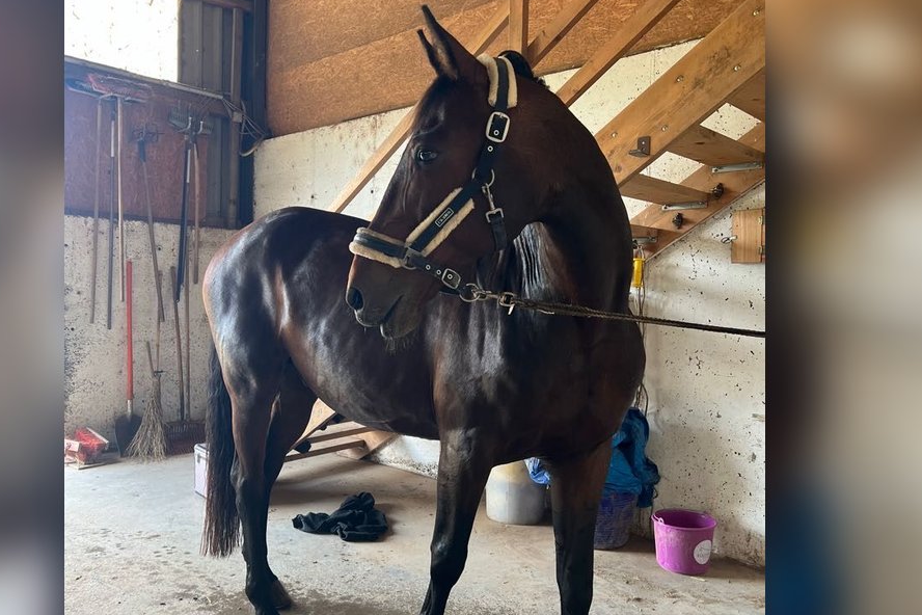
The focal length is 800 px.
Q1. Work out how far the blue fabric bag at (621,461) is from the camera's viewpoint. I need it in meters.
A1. 3.20 m

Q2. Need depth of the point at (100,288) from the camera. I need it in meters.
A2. 4.97 m

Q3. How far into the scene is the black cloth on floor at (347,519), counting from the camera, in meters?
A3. 3.39 m

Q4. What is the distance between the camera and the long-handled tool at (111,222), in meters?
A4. 5.00 m

